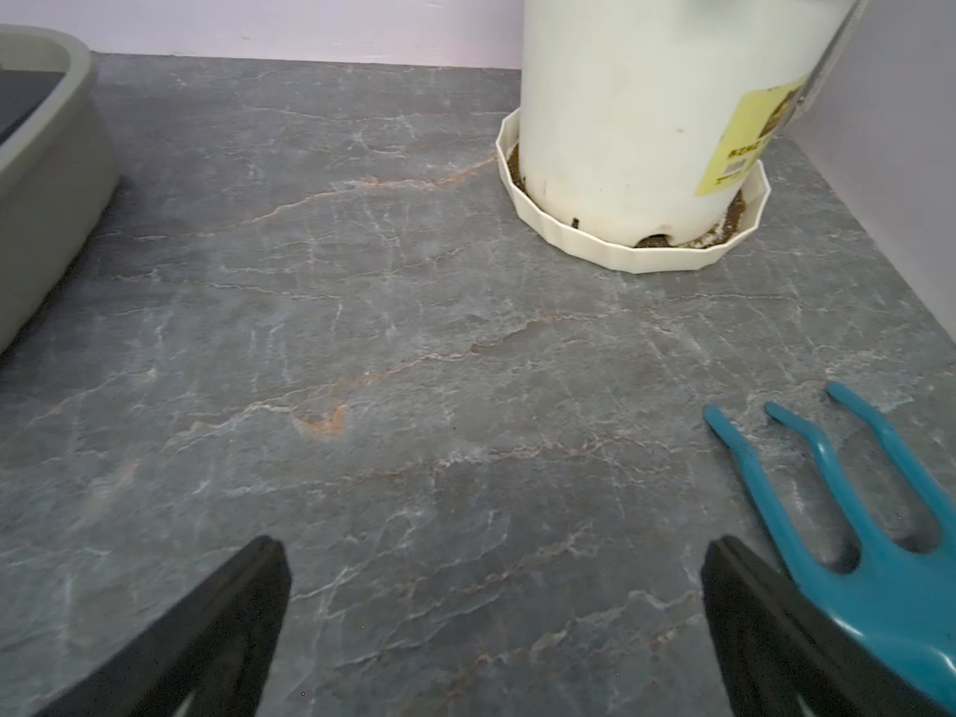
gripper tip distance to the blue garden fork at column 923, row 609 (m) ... 0.151
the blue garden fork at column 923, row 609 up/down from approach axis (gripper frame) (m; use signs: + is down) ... 0.054
